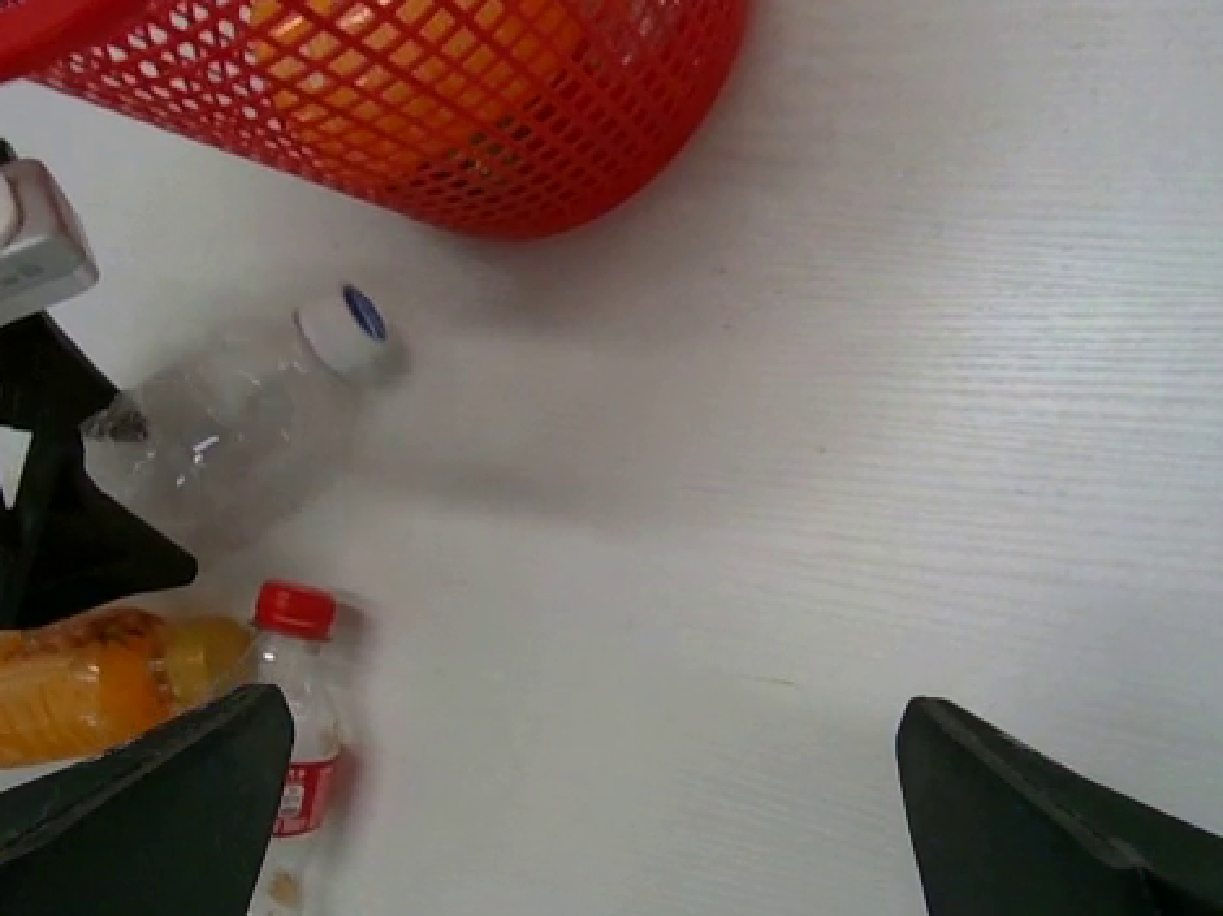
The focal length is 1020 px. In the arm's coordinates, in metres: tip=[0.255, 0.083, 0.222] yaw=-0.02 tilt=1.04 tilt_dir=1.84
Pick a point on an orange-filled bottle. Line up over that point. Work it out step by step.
Orange-filled bottle: at (66, 690)
Going straight down, the gripper lands at: (894, 705)
Error right in the picture ≈ -0.332 m
Error up in the picture ≈ 0.001 m
Picture right, in the arm's axes = (cos(yaw), sin(yaw)) = (cos(-0.02), sin(-0.02)) = (1.000, -0.020)
Picture up, in the arm's axes = (-sin(yaw), cos(yaw)) = (0.020, 1.000)
Move = error right * picture right + error up * picture up = -0.332 * (1.000, -0.020) + 0.001 * (0.020, 1.000) = (-0.332, 0.008) m
Goal = tip + move = (0.255, 0.083) + (-0.332, 0.008) = (-0.077, 0.091) m
Length of the move = sqrt((-0.332)^2 + 0.008^2) = 0.332 m
Lined up before moving (within 0.02 m)? 0.332 >= 0.02, so no
